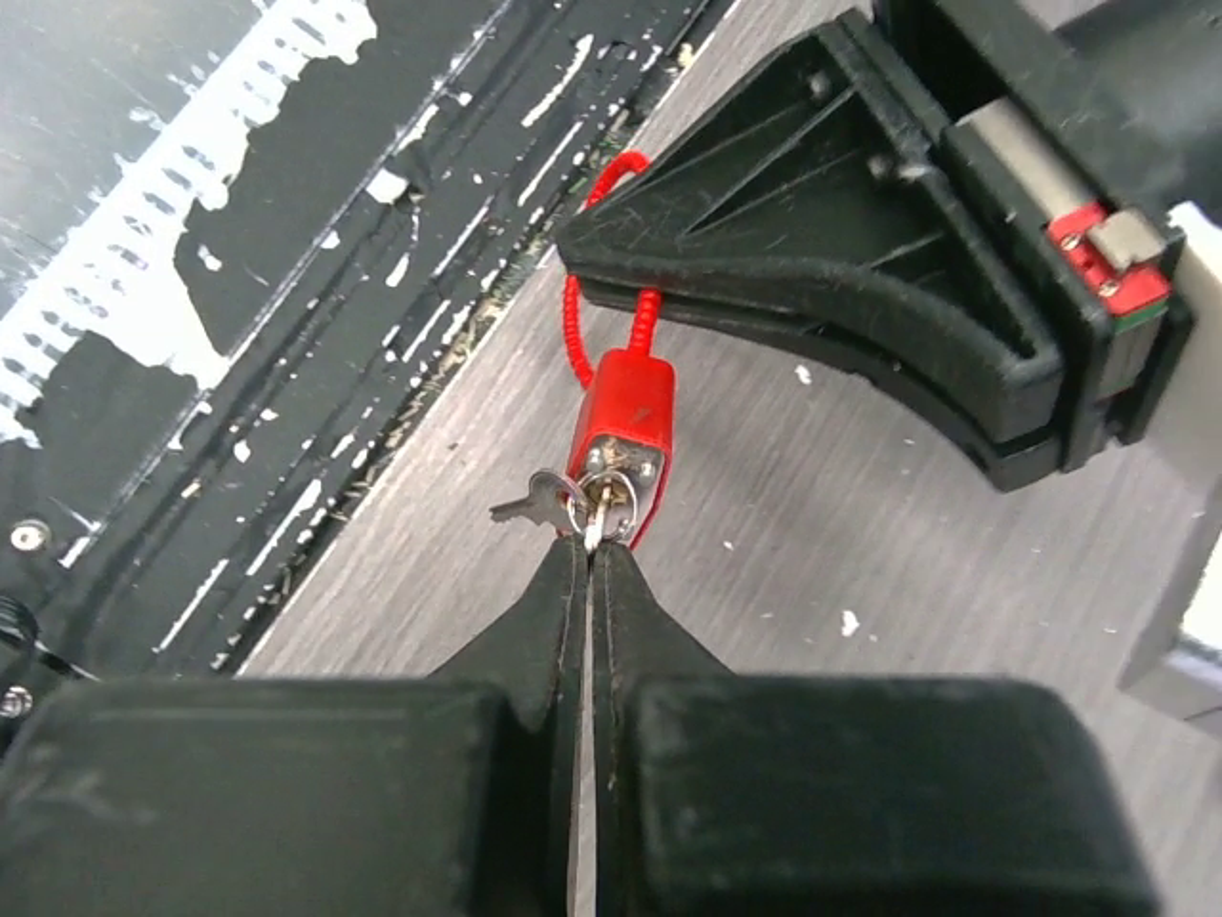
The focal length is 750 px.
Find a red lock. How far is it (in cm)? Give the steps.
Pixel: (621, 453)
Opposite edges: (576, 433), (670, 457)
Apparent span = sqrt((670 - 576)^2 + (457 - 433)^2) = 97 px
True span: about 2.0 cm
Depth = focal length * true span / apparent span = 750 * 2.0 / 97 = 15.5 cm
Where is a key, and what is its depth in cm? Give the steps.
Pixel: (545, 505)
Opposite edges: (538, 523), (547, 470)
Apparent span = sqrt((547 - 538)^2 + (523 - 470)^2) = 54 px
True span: about 1.1 cm
Depth = focal length * true span / apparent span = 750 * 1.1 / 54 = 15.3 cm
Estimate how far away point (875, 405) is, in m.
0.324
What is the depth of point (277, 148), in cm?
27.9
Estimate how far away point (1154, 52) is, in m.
0.128
